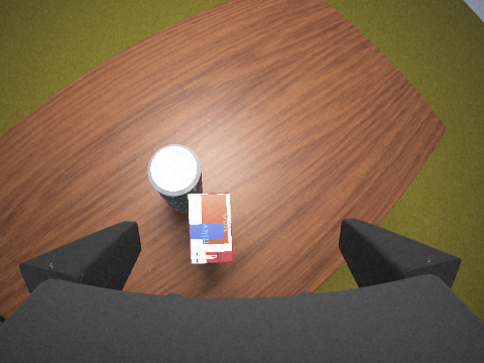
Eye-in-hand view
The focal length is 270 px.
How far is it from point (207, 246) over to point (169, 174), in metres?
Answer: Approx. 0.081 metres.
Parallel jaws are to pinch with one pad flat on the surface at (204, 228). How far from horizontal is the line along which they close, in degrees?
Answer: Approx. 90 deg.
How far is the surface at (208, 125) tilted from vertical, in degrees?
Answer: Approx. 90 deg.
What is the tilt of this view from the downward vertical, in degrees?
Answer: Approx. 16 deg.
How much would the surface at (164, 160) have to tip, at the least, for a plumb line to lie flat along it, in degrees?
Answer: Approx. 90 deg.
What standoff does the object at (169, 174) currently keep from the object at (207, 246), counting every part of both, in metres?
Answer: Approx. 0.008 metres.
